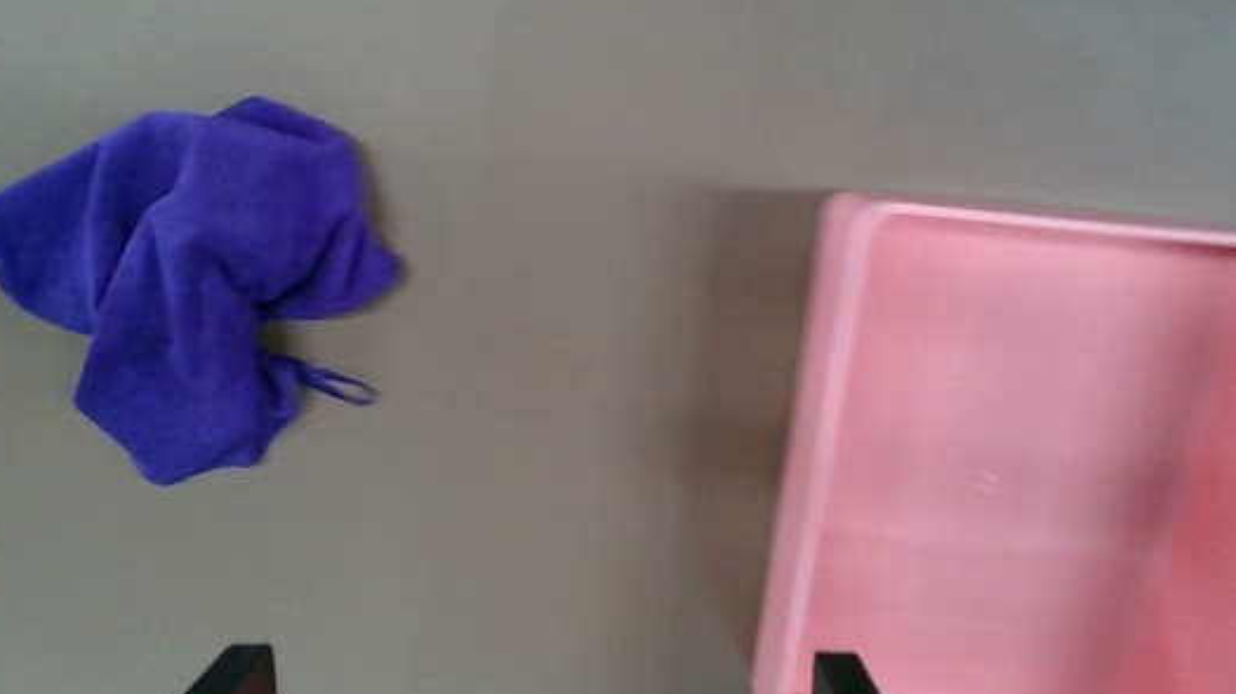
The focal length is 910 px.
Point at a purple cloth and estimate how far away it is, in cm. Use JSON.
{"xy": [187, 229], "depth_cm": 42.1}
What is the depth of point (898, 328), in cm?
47.1
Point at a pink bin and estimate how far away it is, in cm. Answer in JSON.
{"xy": [1070, 488], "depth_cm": 49.6}
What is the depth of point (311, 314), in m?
0.471
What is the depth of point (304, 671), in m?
0.542
